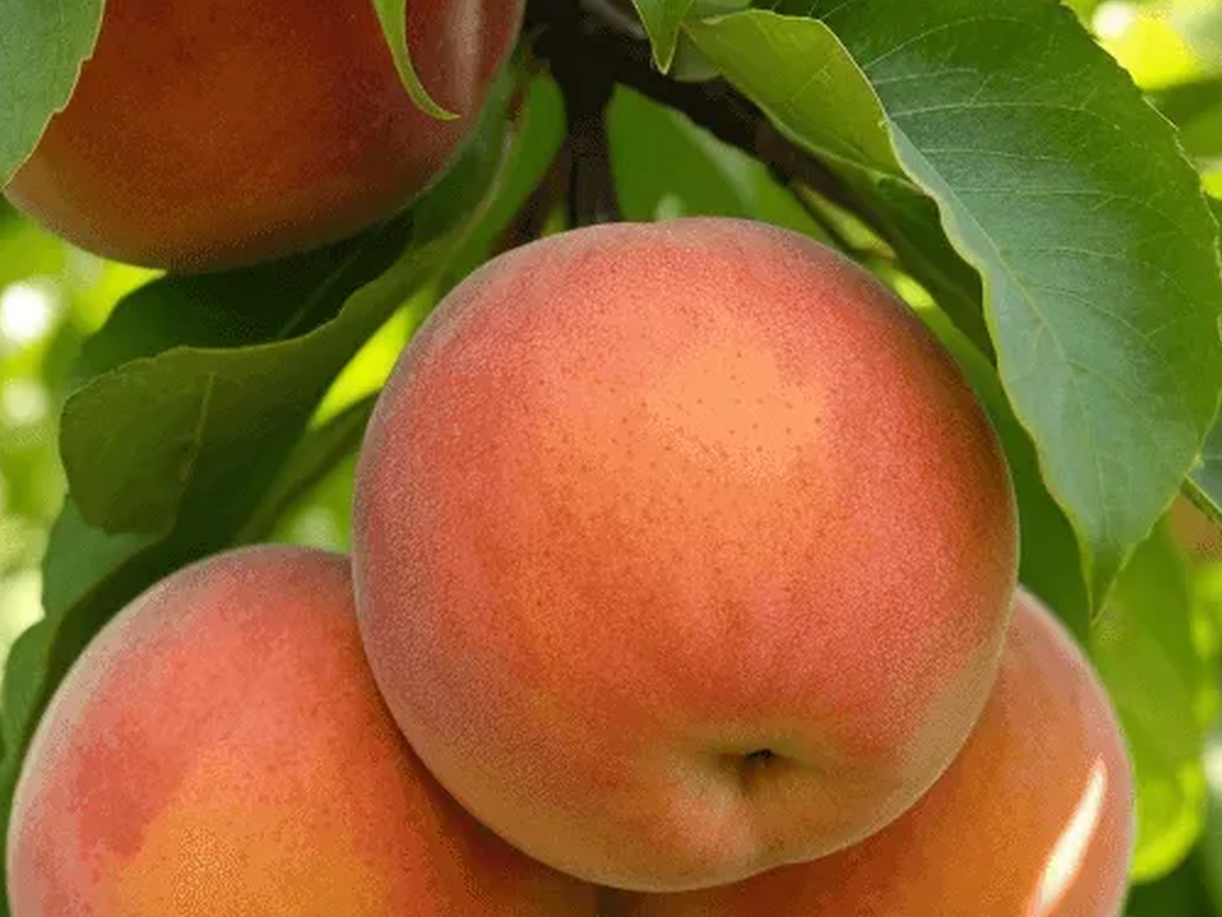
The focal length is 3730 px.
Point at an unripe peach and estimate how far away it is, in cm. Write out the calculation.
Location: (683, 553)
Opposite edges: (507, 253), (854, 839)
Size in pixels = √((854 - 507)² + (839 - 253)²) = 681 px
Actual size ≈ 7.4 cm
Depth = focal length · actual size / size in pixels = 3730 · 7.4 / 681 = 40.5 cm
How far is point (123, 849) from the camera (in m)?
0.43
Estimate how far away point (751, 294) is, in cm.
41.0
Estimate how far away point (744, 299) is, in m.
0.41
